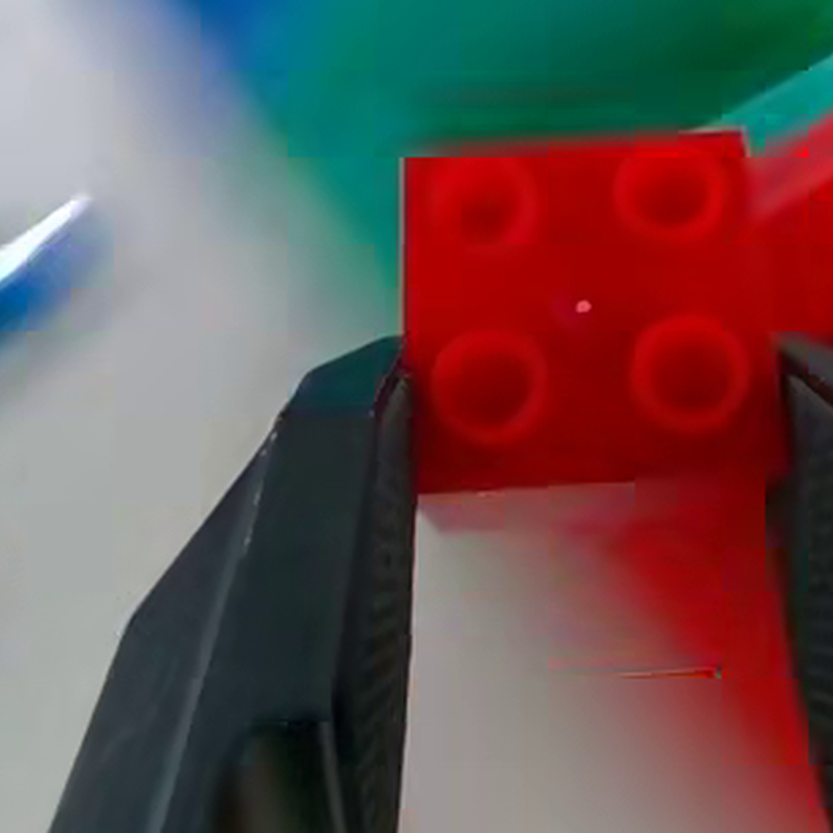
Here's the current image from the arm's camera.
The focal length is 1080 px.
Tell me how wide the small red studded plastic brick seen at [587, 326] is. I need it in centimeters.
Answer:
Around 3.1 centimeters
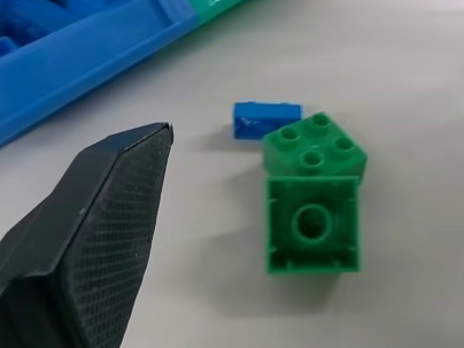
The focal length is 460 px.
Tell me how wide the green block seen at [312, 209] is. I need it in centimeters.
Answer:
Around 3.0 centimeters
